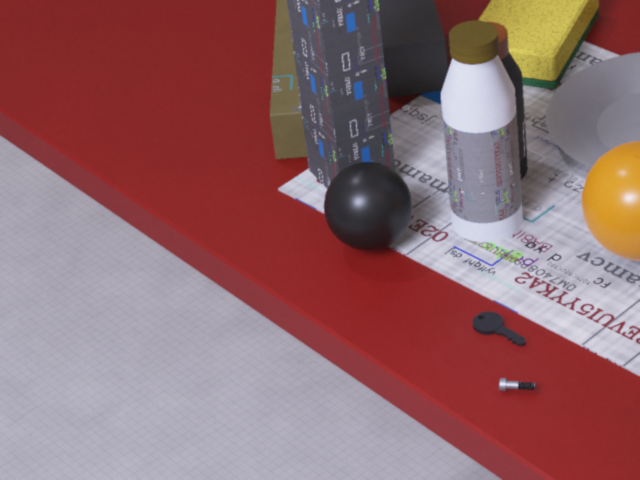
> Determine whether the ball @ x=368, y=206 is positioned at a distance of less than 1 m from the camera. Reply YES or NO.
NO
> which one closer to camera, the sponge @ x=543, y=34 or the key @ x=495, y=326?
the key
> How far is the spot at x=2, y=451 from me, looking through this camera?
2.43 m
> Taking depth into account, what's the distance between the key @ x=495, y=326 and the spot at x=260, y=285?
0.16 m
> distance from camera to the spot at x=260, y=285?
1.43 m
